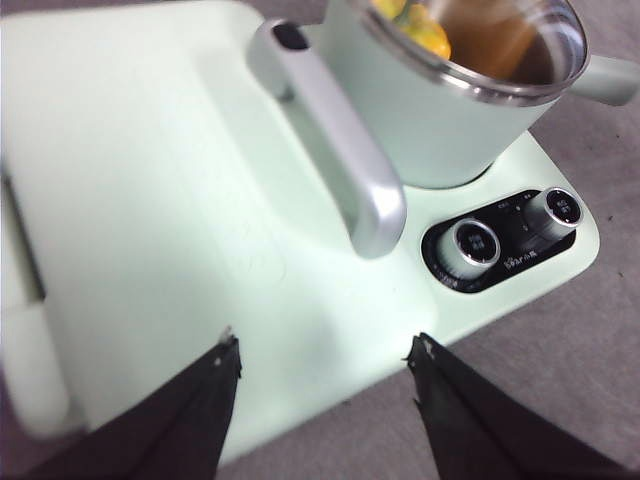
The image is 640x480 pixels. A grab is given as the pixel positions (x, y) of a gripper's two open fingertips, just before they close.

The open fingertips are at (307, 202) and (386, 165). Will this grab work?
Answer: Yes

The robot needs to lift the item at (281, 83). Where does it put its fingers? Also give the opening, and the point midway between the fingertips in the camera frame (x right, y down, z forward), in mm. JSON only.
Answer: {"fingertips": [[295, 211], [406, 175]], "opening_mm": 69, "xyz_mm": [14, -25, 235]}

